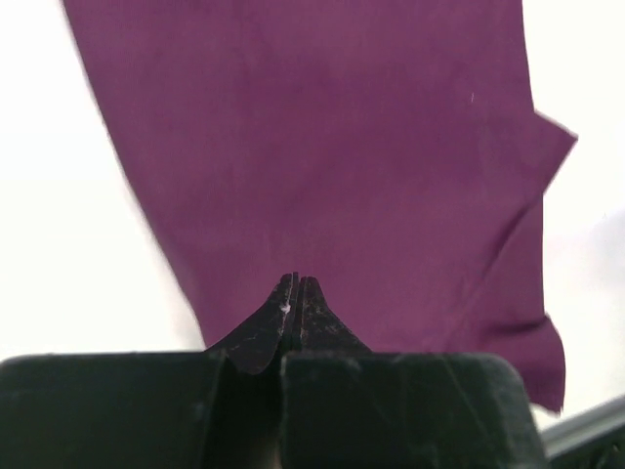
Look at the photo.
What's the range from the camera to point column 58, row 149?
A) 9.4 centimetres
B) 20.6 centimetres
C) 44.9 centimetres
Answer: B
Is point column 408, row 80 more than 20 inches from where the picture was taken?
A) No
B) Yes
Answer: A
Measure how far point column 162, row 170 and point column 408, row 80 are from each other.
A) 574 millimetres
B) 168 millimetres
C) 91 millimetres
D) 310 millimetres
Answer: B
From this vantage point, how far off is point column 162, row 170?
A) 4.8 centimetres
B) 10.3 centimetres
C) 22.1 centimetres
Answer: C
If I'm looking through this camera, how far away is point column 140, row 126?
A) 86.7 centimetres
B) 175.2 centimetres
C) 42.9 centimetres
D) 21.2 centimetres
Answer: D
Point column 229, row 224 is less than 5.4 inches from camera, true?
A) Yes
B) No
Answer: B
